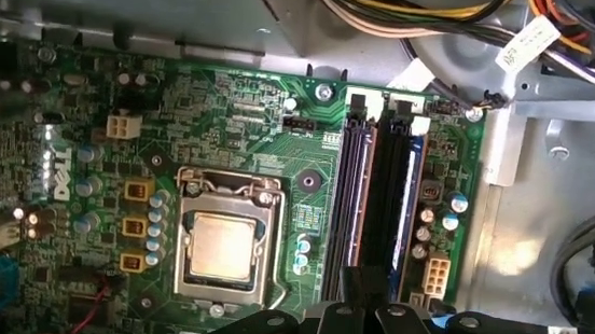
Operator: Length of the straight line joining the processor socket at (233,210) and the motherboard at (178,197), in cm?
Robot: About 2.8 centimetres, straight-line.
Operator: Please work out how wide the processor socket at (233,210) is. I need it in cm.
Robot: 5.0 centimetres or so.
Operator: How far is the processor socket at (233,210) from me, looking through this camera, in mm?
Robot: Depth: 206 millimetres.
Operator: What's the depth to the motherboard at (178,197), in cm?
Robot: Roughly 20.8 centimetres.
